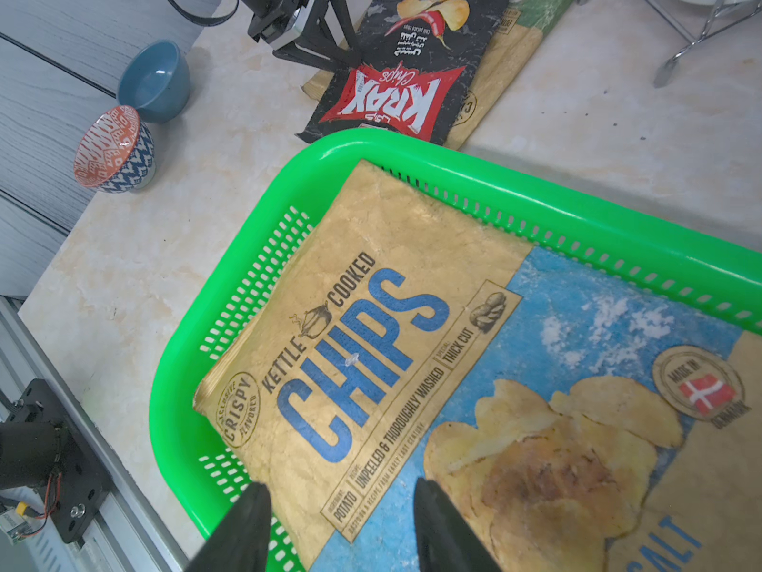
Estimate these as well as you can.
Prompt: The gripper must shift which way to line up with the black Krax bag at pixel (391, 84), left or right?
Response: right

Prompt: Give the distance from the end effector fingertips to the green basket at pixel (169, 395). Roughly is fine. Don't use digits.
Response: eighteen centimetres

Prompt: I need the approach-axis distance from the fingertips to the black Krax bag at pixel (391, 84). Roughly is fine. Don't use digits.
Response: thirty-two centimetres

Prompt: End effector frame, image vertical: up or down toward the black Krax bag at pixel (391, 84)?
Response: up

